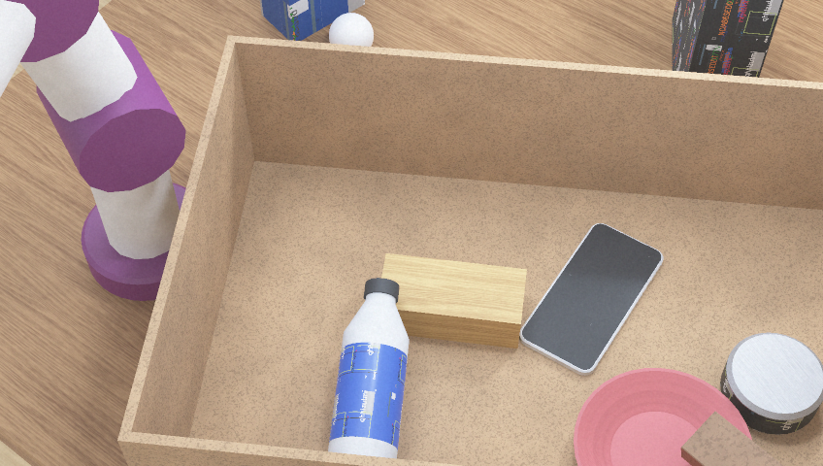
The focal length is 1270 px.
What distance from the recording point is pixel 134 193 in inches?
42.28

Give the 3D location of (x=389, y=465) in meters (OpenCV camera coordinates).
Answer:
(-0.015, 0.162, 0.885)

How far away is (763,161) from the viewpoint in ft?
3.85

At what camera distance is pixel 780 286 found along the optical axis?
117.0cm

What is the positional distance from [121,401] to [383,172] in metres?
0.34

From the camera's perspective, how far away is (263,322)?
114.9 centimetres

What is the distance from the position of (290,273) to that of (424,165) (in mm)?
171

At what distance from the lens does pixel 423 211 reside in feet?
4.01

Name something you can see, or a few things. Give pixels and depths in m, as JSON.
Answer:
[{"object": "bottle", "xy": [371, 377], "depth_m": 1.034}, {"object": "phone", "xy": [591, 299], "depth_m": 1.152}]

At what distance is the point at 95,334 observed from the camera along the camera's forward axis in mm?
1146

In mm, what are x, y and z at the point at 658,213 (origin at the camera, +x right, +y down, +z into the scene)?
(238, -19, 1219)

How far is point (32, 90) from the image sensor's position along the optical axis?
1.32 meters

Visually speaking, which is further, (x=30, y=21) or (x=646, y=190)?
(x=646, y=190)

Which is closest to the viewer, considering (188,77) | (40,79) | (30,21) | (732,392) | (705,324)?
(30,21)

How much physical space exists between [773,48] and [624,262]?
1.119ft

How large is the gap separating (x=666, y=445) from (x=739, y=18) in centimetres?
38.7

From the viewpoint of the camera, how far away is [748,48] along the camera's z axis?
1.17 metres

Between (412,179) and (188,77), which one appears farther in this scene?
(188,77)
